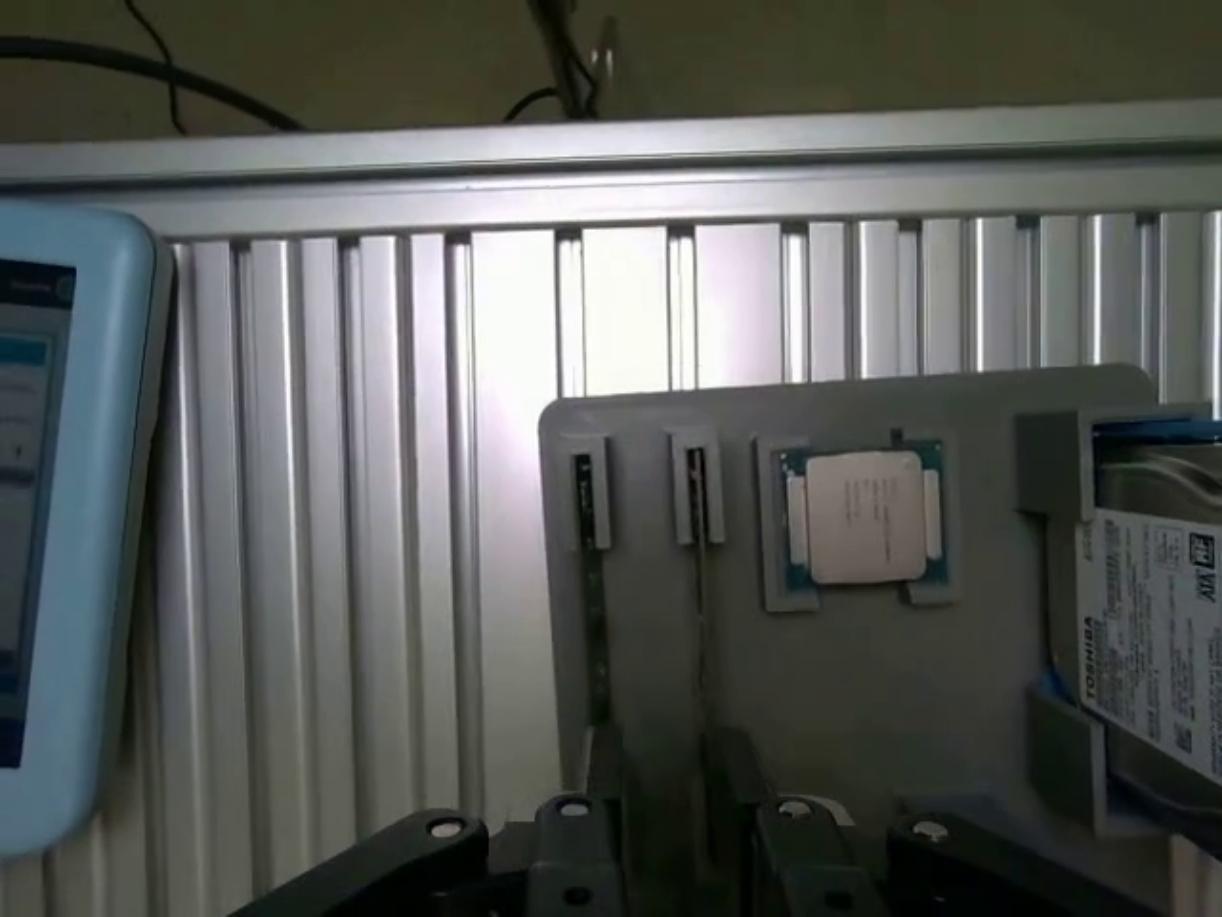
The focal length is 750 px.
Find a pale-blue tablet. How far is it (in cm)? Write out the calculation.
Pixel: (86, 276)
Endpoints: (85, 211), (85, 820)
Span in the image = 820 - 211 = 609 px
Real span: about 19.8 cm
Depth = focal length * real span / span in the image = 750 * 19.8 / 609 = 24.4 cm
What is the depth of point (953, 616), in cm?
25.5
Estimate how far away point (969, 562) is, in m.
0.255
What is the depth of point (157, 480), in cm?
27.3
